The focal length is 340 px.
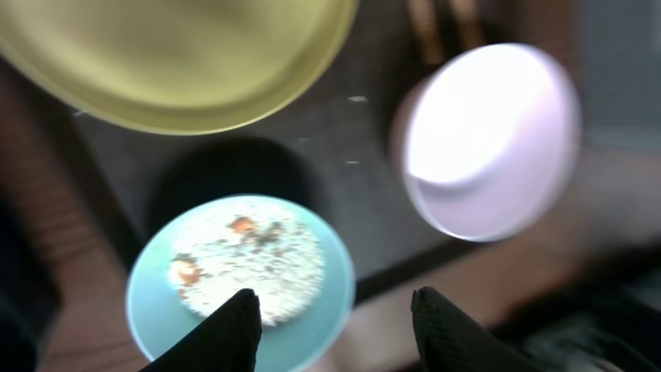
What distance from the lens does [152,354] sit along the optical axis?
0.177 meters

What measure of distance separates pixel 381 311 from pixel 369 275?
3.6 centimetres

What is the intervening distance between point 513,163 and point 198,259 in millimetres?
226

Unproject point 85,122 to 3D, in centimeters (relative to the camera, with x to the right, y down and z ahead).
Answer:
(-13.5, -3.5, 18.1)

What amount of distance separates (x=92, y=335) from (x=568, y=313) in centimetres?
38.5

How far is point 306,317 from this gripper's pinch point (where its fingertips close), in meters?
0.143

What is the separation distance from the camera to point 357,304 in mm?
256

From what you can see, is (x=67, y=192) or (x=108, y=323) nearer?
(x=67, y=192)

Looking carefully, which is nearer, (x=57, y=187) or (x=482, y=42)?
(x=57, y=187)

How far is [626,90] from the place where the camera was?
242mm

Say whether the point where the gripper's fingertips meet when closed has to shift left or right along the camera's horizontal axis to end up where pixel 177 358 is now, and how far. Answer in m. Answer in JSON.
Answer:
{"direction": "left", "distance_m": 0.027}

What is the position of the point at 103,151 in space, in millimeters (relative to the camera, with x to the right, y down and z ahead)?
(-129, -20, 187)

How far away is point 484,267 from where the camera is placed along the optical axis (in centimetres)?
28.9

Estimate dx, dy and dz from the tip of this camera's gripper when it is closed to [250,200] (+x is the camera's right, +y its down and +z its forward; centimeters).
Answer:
(-5.0, -2.5, 11.0)

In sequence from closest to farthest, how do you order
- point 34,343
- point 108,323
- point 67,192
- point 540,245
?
point 34,343 < point 67,192 < point 108,323 < point 540,245

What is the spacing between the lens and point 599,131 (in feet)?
0.895

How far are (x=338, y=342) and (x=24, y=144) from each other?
0.239 metres

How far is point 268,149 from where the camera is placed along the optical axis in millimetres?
212

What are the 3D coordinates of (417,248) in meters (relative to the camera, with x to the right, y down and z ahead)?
(0.066, 0.049, 0.262)

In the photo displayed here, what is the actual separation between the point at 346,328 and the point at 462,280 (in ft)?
0.349

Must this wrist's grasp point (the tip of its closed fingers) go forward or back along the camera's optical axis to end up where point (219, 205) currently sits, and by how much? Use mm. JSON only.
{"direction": "forward", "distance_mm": 102}

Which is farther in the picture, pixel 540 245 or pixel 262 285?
pixel 540 245

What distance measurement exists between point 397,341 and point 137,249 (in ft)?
0.693

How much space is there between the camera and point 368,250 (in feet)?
0.823

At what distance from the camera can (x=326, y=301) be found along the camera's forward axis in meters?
0.218

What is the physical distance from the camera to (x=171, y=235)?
185 mm

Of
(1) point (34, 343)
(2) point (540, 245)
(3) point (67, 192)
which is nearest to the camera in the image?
(1) point (34, 343)
